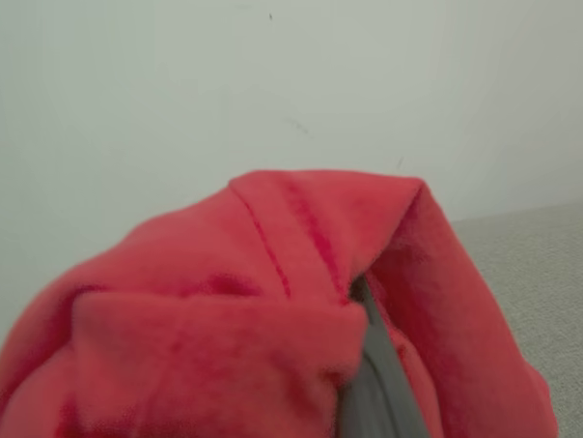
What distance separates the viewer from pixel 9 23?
2.162 ft

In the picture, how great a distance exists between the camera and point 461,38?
703 millimetres

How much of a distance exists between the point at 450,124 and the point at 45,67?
60.8 cm

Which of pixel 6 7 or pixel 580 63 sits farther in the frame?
pixel 580 63

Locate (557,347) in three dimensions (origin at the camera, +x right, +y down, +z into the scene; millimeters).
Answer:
(184, 89, 317)

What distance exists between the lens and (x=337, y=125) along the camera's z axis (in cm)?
74.2

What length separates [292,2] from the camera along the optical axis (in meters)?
0.672

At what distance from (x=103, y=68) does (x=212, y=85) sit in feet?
0.501

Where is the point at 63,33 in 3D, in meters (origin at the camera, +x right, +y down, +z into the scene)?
(-0.314, -0.255, 0.668)

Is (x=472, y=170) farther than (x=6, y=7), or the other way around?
(x=472, y=170)

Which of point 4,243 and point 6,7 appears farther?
point 4,243

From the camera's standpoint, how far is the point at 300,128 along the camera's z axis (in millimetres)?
740

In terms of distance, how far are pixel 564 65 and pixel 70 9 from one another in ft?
2.422

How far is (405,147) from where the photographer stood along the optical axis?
2.506ft

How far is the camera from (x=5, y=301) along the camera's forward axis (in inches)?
31.91

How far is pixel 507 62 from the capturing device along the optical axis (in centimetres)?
72.1

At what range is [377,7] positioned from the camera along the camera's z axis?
2.234 feet

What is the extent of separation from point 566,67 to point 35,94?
0.807 m

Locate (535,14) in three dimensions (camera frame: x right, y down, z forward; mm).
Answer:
(369, -311, 694)

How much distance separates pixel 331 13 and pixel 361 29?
0.163 feet

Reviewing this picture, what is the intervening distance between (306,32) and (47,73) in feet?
1.216
